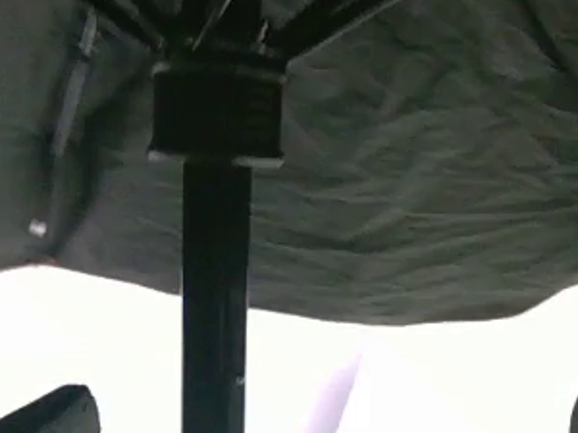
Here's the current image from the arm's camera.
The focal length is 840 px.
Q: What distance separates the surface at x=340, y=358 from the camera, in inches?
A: I'd estimate 34.2in.
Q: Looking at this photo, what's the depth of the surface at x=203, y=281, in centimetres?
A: Maybe 12.8cm.
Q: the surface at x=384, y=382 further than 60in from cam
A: no
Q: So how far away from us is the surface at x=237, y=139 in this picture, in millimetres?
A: The camera is 127mm from the surface at x=237, y=139.
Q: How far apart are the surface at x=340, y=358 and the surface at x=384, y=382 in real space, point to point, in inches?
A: Looks like 3.9in.
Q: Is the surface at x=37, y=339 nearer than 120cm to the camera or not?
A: yes
